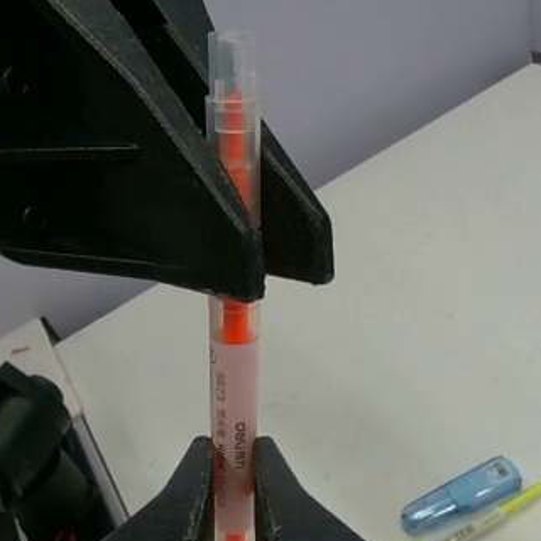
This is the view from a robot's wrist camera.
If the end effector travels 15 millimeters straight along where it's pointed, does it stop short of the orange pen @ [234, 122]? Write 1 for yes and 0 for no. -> 1
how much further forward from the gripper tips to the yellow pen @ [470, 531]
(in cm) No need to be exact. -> 11 centimeters.
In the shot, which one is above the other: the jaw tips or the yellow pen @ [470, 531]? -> The jaw tips.
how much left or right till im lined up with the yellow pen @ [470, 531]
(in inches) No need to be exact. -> 6 inches to the right.
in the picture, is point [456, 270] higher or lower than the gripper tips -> Higher.
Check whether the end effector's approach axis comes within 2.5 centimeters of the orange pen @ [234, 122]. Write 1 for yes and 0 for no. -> 0
